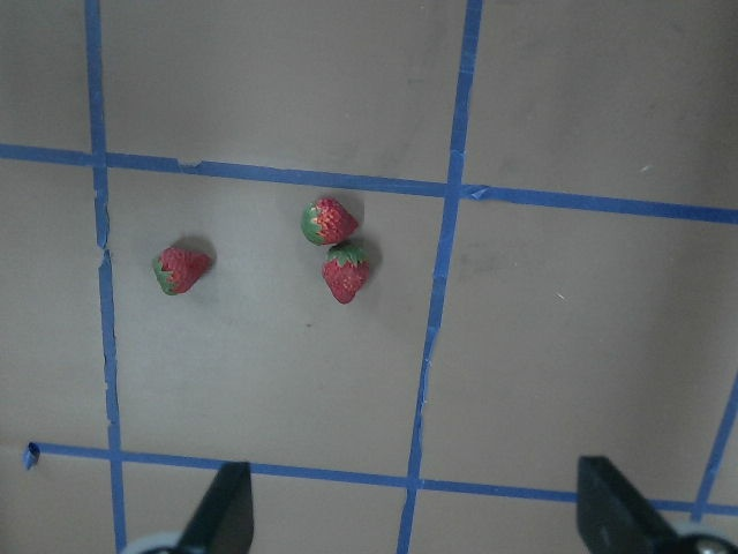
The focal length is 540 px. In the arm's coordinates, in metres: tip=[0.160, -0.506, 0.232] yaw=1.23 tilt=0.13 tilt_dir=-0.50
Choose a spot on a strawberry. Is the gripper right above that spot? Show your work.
Strawberry: pixel (347, 266)
Spot straight below the gripper: (397, 284)
Error right in the image ≈ -0.033 m
Error up in the image ≈ 0.021 m
Image right, in the arm's axes = (cos(yaw), sin(yaw)) = (cos(1.23), sin(1.23)) = (0.334, 0.942)
Image up, in the arm's axes = (-sin(yaw), cos(yaw)) = (-0.942, 0.334)
Move = error right · image right + error up · image up = -0.033 · (0.334, 0.942) + 0.021 · (-0.942, 0.334) = (-0.031, -0.024) m
Goal = tip + move = (0.160, -0.506) + (-0.031, -0.024) = (0.129, -0.530) m
Distance to move = √((-0.031)² + (-0.024)²) = 0.039 m
Lined up (within 0.02 m)? 0.039 ≥ 0.02, so no
